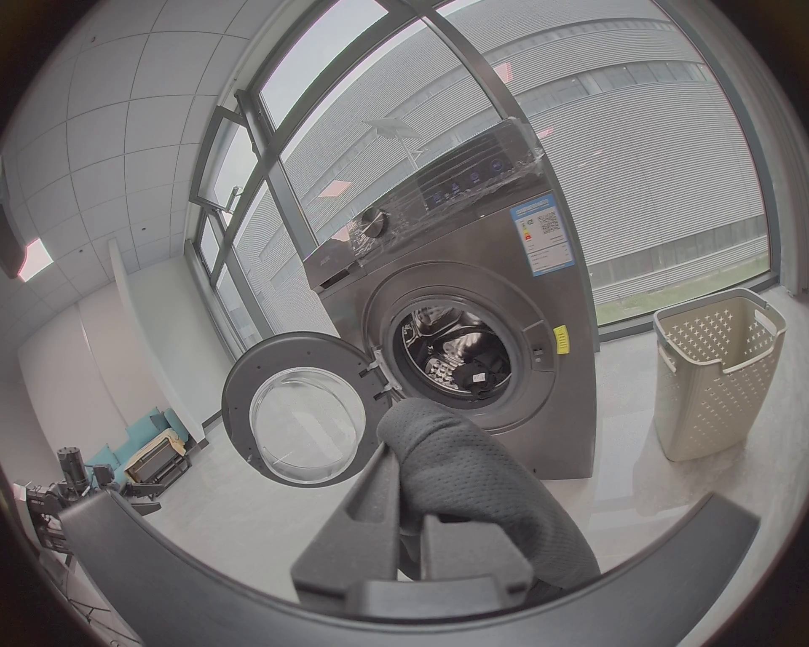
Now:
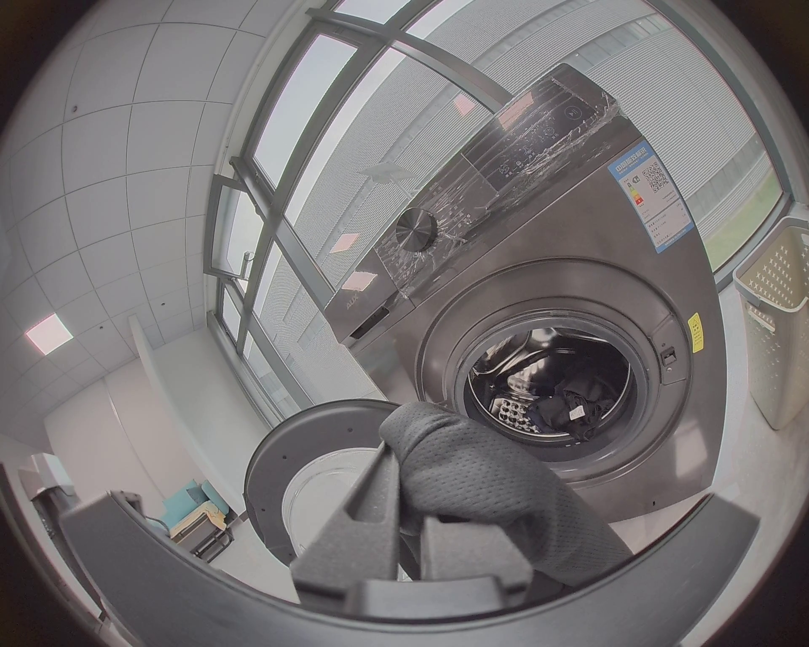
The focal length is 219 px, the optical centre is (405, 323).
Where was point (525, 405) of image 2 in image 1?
[452, 368]
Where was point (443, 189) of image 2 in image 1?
[397, 198]
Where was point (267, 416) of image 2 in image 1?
[232, 350]
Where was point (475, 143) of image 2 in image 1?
[423, 172]
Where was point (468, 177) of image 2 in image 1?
[414, 195]
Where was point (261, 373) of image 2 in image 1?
[232, 307]
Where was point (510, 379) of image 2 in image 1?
[445, 345]
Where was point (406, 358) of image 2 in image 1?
[358, 309]
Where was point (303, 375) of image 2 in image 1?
[273, 314]
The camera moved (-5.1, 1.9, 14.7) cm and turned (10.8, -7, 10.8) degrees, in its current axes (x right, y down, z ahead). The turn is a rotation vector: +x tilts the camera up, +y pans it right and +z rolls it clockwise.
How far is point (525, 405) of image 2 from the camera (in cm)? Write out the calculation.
In image 1: (452, 368)
Lens distortion: too large to triangulate
Depth by eye ≈ 60.6 cm
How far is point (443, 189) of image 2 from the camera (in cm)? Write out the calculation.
In image 1: (397, 198)
Lens distortion: too large to triangulate
Depth by eye ≈ 24.7 cm
